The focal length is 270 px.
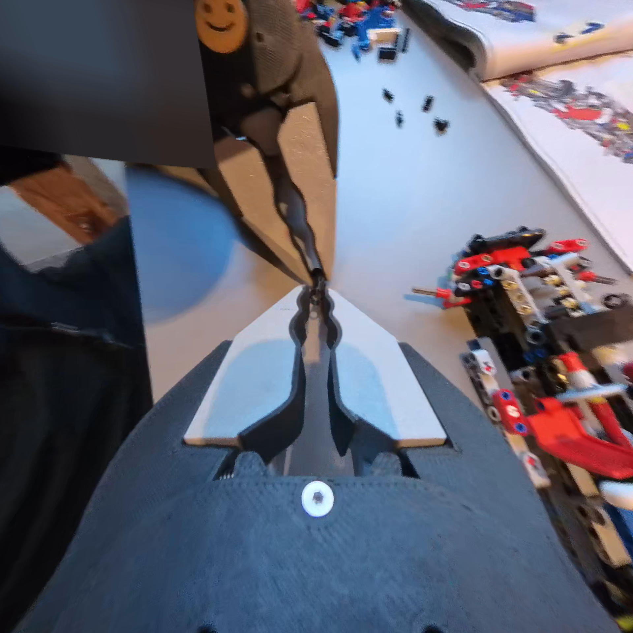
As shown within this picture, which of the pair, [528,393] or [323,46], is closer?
[528,393]

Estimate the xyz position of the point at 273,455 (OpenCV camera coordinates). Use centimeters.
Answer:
(-1.2, 3.9, 7.4)

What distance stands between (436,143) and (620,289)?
0.191 m

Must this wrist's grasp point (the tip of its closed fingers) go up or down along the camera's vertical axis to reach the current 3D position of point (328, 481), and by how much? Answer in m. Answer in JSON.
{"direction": "down", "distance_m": 0.047}

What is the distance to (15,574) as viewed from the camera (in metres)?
0.149

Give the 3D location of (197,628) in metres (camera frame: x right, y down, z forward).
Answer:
(-0.016, 0.043, 0.036)

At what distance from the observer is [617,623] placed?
0.111 meters

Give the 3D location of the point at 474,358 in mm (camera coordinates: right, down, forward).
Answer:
(96, 26, 161)

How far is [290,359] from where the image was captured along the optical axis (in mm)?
88

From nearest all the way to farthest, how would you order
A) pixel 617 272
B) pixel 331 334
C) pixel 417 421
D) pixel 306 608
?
pixel 306 608 → pixel 417 421 → pixel 331 334 → pixel 617 272

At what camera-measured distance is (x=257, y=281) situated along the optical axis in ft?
0.664

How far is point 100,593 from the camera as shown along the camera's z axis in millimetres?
39

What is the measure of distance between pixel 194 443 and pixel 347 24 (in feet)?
1.592

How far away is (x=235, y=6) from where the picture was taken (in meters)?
0.126

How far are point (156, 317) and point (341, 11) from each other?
1.520 ft

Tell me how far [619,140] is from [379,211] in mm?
234

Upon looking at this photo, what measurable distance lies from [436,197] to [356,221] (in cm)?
7.3

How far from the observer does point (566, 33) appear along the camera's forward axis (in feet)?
0.909

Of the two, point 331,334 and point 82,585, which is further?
point 331,334

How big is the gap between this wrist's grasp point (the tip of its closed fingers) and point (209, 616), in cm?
12.9

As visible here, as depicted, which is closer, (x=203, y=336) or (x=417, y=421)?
(x=417, y=421)

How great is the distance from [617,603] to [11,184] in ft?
4.250

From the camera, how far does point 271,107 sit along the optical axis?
0.154 metres

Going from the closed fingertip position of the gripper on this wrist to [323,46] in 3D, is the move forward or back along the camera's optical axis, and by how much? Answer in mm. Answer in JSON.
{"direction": "forward", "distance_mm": 179}

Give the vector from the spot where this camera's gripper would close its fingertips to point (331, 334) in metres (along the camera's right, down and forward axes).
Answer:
(0.007, 0.022, -0.040)

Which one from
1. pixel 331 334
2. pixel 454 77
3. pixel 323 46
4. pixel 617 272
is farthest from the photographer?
pixel 323 46

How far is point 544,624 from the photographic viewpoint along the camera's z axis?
3.7cm
